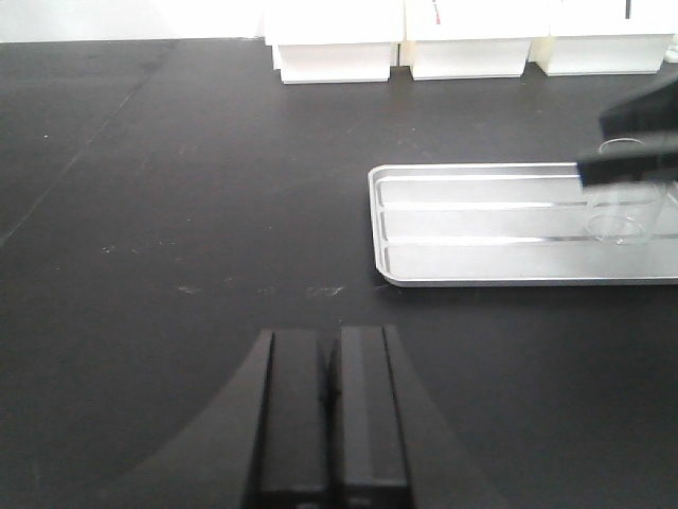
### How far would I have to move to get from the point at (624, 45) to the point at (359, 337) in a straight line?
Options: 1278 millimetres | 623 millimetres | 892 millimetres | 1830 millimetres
623 millimetres

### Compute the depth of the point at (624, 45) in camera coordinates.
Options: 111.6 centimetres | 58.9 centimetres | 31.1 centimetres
58.9 centimetres

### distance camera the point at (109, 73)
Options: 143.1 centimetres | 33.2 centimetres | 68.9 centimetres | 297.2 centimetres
68.9 centimetres

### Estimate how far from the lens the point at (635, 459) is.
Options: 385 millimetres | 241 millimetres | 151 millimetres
241 millimetres

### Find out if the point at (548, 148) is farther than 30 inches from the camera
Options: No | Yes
No

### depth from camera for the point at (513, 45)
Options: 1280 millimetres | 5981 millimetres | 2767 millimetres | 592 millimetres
592 millimetres

